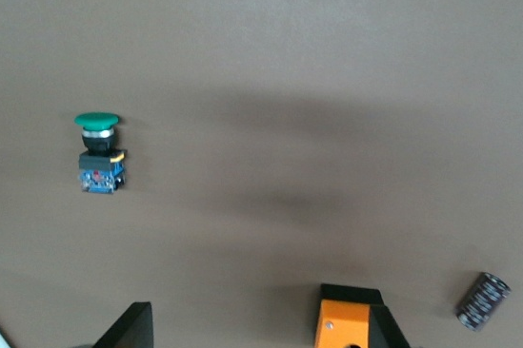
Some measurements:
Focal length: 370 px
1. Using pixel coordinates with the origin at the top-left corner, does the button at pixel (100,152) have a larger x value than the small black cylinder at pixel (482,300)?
no
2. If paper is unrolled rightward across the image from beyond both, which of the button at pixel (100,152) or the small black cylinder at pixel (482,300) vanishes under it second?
the small black cylinder
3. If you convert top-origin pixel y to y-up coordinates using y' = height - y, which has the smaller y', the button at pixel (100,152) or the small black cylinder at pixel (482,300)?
the small black cylinder
